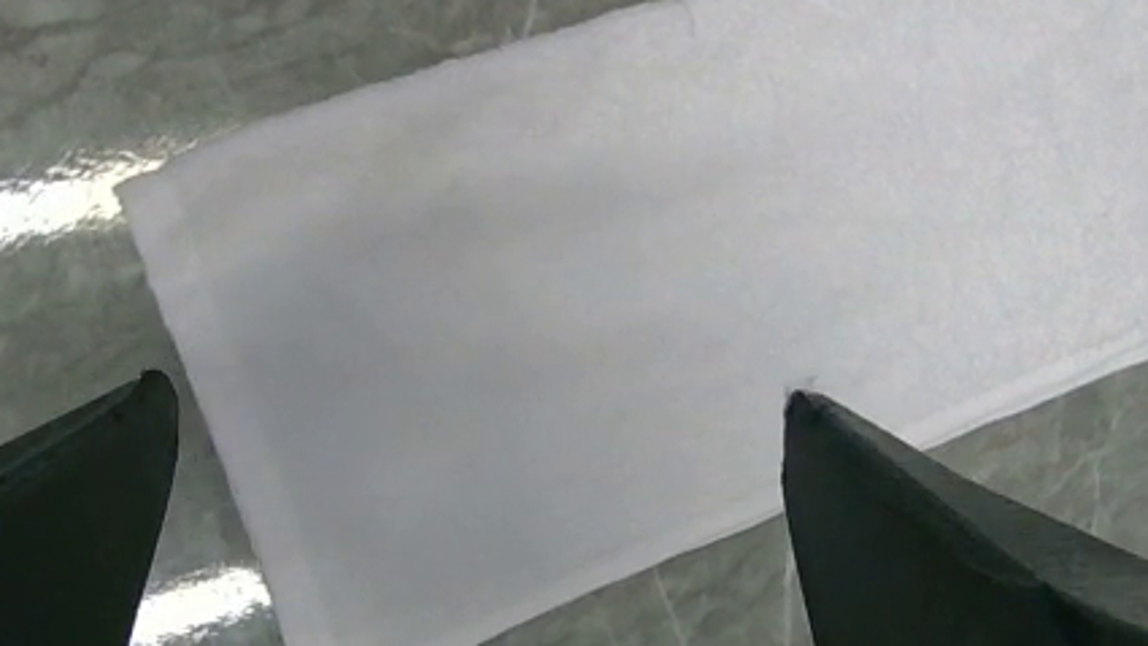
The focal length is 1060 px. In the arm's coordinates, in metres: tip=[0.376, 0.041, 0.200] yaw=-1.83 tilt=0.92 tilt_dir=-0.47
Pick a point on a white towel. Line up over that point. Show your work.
White towel: at (501, 304)
Spot straight below the gripper: (345, 344)
Gap right in the image ≈ 0.049 m
Gap up in the image ≈ 0.013 m
Image right, in the arm's axes = (cos(yaw), sin(yaw)) = (cos(-1.83), sin(-1.83)) = (-0.256, -0.967)
Image up, in the arm's axes = (-sin(yaw), cos(yaw)) = (0.967, -0.256)
Move = gap right × image right + gap up × image up = 0.049 × (-0.256, -0.967) + 0.013 × (0.967, -0.256) = (0.000, -0.051) m
Goal = tip + move = (0.376, 0.041) + (0.000, -0.051) = (0.376, -0.010) m
Distance to move = √(0.000² + (-0.051)²) = 0.051 m
Lined up to begin with (within 0.02 m)? 0.051 ≥ 0.02, so no
